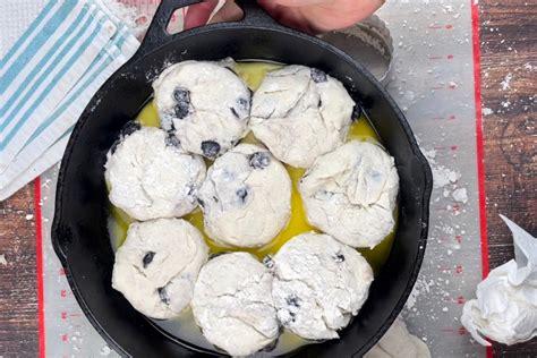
How far off is point x=497, y=53 from whoever took this picture?
[A] 45.1 centimeters
[B] 21.6 centimeters
[C] 94.2 centimeters
[D] 10.4 centimeters
[C]
How far off is the raw biscuit dough seen at x=352, y=194 from whoever took this picture?
[A] 82.6 centimeters
[B] 333.7 centimeters
[C] 670.6 centimeters
[D] 166.0 centimeters
[A]
How far off is point x=472, y=185 from whoever took this picture?
[A] 154.1 centimeters
[B] 93.9 centimeters
[B]
